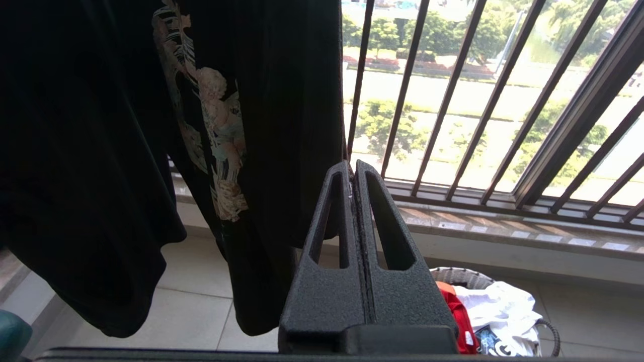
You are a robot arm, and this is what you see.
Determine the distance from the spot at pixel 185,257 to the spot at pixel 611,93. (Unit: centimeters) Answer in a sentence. Measured point to point, the spot at pixel 185,257 and the spot at pixel 611,93 are 149.4 centimeters apart.
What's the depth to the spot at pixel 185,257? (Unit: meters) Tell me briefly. The depth of the spot at pixel 185,257 is 1.308 meters.
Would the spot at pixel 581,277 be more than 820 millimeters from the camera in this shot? yep
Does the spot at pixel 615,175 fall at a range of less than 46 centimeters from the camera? nope
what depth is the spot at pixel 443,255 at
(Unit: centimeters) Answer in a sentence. In this image, the depth of the spot at pixel 443,255 is roughly 127.1 centimeters.
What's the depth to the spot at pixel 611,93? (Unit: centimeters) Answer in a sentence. In this image, the depth of the spot at pixel 611,93 is roughly 87.2 centimeters.
